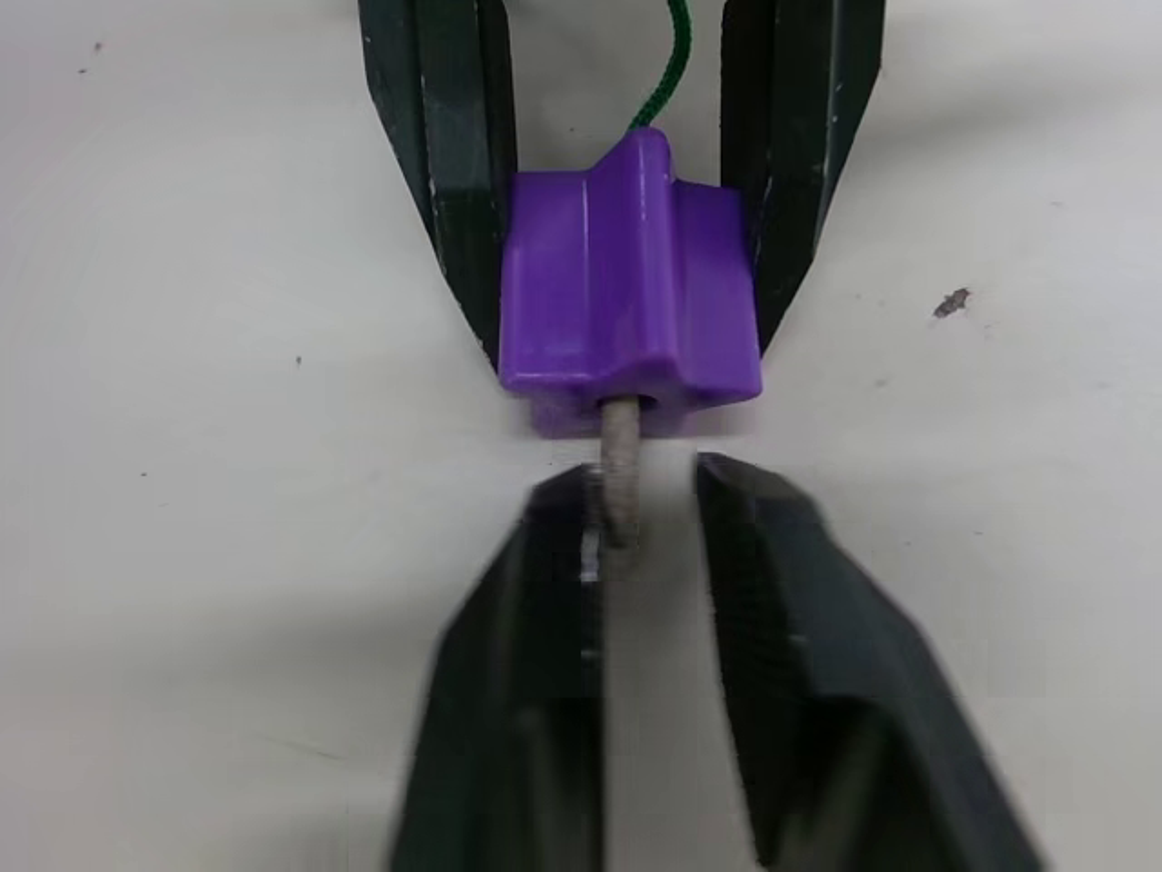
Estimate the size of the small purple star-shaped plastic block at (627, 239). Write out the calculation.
Real span ≈ 3.2 cm
Endpoints: (625, 137), (630, 393)
Apparent span = √((630 - 625)² + (393 - 137)²) = 256 px
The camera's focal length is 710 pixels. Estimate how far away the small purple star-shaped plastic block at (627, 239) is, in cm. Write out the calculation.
Distance = focal length · real span / apparent span = 710 · 3.2 / 256 = 8.9 cm
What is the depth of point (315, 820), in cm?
8.6
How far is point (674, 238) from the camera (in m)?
0.09
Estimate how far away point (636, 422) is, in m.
0.10
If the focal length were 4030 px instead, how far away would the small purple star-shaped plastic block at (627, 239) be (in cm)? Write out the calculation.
Distance = focal length · real span / apparent span = 4030 · 3.2 / 256 = 50.4 cm
